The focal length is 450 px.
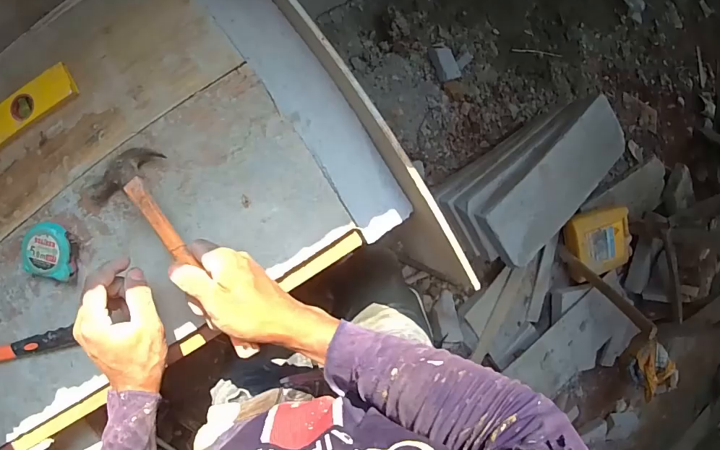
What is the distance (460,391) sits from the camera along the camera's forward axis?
1.163 ft

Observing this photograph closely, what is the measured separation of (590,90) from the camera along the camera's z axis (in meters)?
1.560

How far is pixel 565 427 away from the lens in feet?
1.031

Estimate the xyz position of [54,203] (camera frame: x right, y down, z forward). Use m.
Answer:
(-0.356, -0.032, 0.435)

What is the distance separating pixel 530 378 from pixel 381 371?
4.072ft

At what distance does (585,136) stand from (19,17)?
4.363 ft

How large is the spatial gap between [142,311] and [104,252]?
132mm

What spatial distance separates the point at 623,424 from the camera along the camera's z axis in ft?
5.499

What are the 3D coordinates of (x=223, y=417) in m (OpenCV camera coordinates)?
(-0.170, 0.255, 0.525)

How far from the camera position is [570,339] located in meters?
1.482

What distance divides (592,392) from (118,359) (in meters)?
2.017

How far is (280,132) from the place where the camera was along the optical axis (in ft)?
1.631

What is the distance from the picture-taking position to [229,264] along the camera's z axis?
398 millimetres

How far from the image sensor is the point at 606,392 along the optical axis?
69.19 inches

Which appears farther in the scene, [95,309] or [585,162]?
[585,162]

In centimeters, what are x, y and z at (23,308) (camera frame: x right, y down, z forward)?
(-41.3, 10.3, 43.0)

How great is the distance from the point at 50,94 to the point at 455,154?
1.251 m

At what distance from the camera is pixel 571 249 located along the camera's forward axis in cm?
147.0

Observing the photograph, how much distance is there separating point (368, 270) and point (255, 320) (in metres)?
0.480
